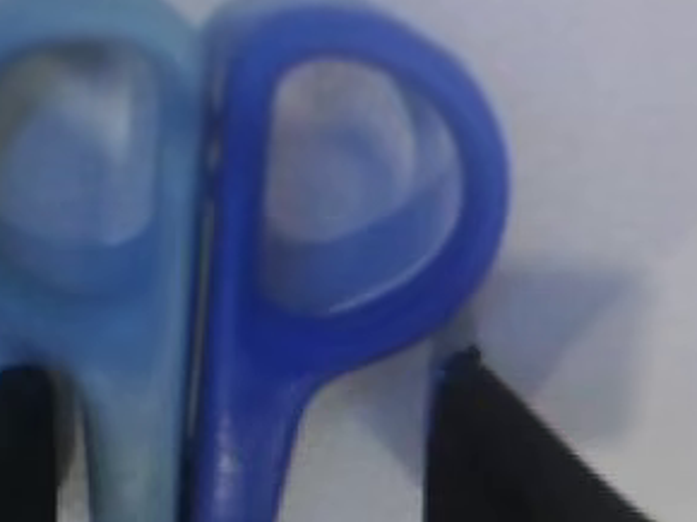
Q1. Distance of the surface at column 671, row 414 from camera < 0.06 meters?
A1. No.

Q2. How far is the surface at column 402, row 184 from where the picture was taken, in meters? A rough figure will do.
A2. 0.11 meters.

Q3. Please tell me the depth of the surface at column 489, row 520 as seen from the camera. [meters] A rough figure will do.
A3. 0.10 meters.

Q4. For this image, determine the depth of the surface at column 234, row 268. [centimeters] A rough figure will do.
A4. 10 centimeters.

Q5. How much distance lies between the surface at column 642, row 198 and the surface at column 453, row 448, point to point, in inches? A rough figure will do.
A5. 1 inch.

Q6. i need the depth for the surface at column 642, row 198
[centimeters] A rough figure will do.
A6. 11 centimeters.

